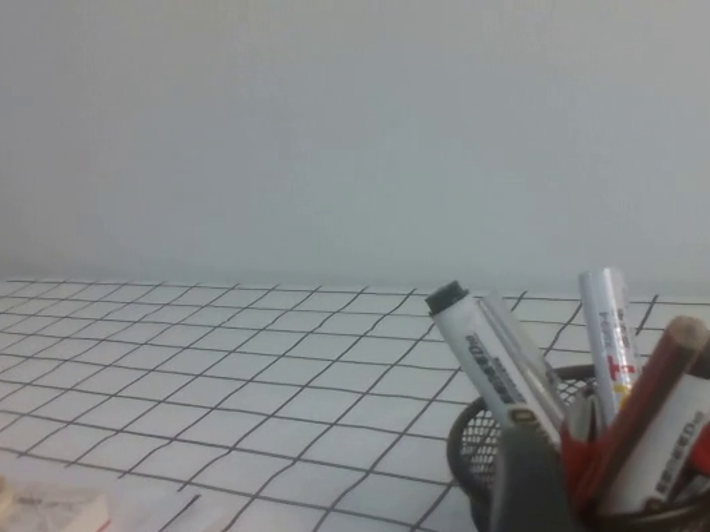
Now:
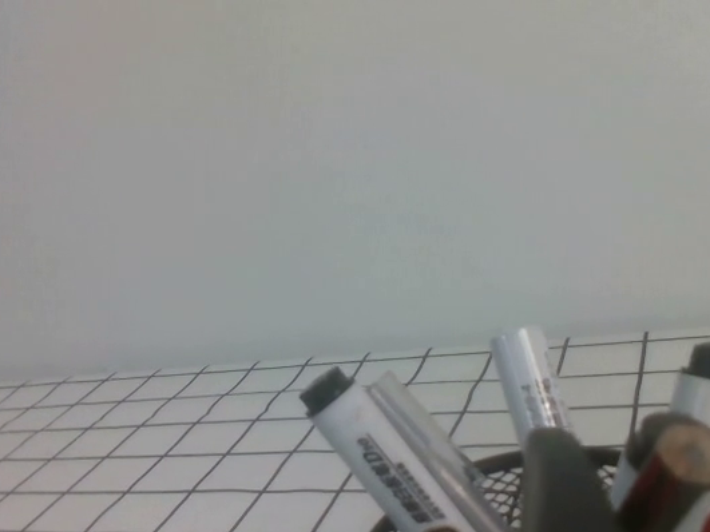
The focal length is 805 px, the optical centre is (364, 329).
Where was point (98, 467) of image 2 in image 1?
[225, 358]
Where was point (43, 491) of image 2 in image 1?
[179, 372]
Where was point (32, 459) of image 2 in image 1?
[169, 346]
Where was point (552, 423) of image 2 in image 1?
[621, 342]
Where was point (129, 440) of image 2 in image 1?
[251, 340]
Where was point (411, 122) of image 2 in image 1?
[535, 80]
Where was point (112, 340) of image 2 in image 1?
[241, 252]
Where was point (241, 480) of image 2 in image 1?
[347, 382]
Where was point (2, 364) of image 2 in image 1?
[142, 263]
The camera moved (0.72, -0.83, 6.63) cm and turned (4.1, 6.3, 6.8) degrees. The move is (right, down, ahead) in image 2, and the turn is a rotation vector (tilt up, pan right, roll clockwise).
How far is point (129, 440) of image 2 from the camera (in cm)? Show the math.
Same point in image 1: (251, 340)
Lens distortion: small
Corrected for the turn = (251, 340) rotated by (-4.1, -6.3, -6.8) degrees = (164, 418)
Disparity in x = 164 − 129 = 35 px
Pixels from centre = 164 − 364 = -200 px
Depth = (focal length × move right − pixels from centre × move ahead) ÷ disparity = (805 × 0.72 − (-200) × 6.63) ÷ 35 = (579.6 − (-1326)) ÷ 35 = 1905.6 ÷ 35 = 54.4 cm
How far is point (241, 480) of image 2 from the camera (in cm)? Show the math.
Same point in image 1: (347, 382)
Lens distortion: small
Corrected for the turn = (347, 382) rotated by (-4.1, -6.3, -6.8) degrees = (268, 448)
Disparity in y = 448 − 480 = -32 px
Pixels from centre = 448 − 329 = 119 px
Depth = (focal length × move down − pixels from centre × move ahead) ÷ disparity = (805 × (-0.83) − 119 × 6.63) ÷ (-32) = (-668.15 − 788.97) ÷ (-32) = -1457.12 ÷ (-32) = 45.5 cm
